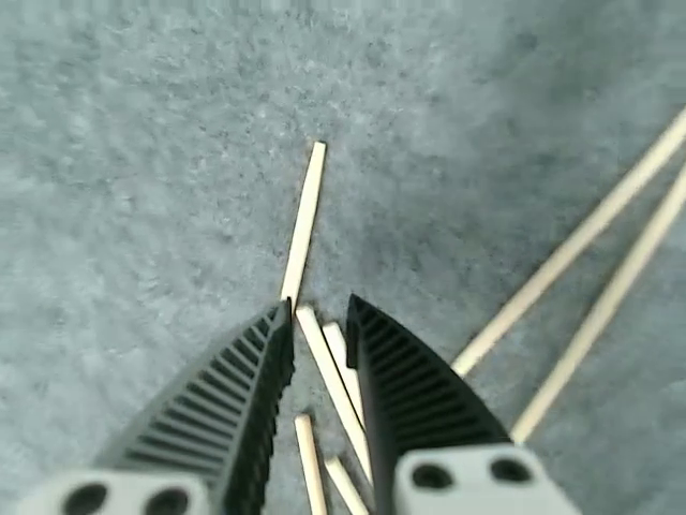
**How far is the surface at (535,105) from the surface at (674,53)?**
Around 5 centimetres, point to point.

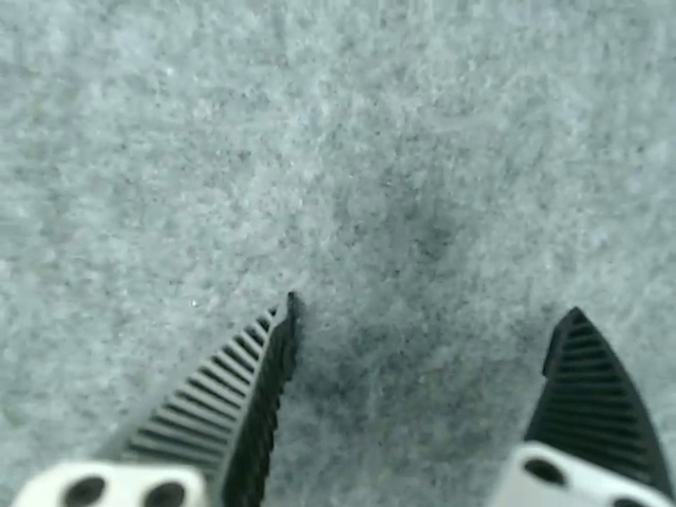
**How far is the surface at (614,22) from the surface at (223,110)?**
Around 11 centimetres, point to point.

